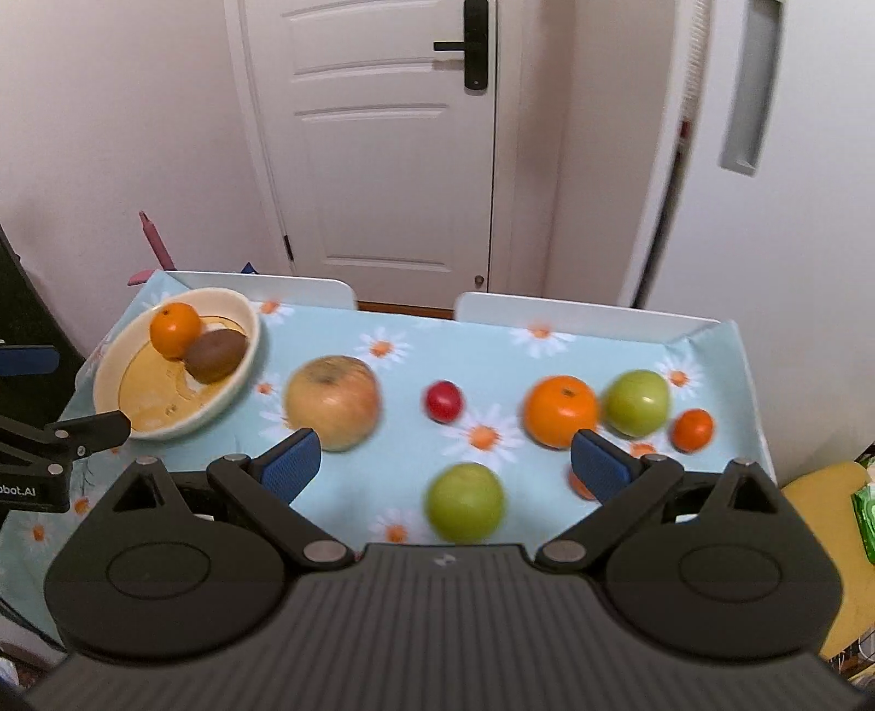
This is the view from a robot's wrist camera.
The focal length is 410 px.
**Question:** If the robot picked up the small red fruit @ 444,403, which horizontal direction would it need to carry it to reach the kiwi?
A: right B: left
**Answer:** B: left

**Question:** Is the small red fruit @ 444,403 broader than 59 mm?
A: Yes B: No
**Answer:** B: No

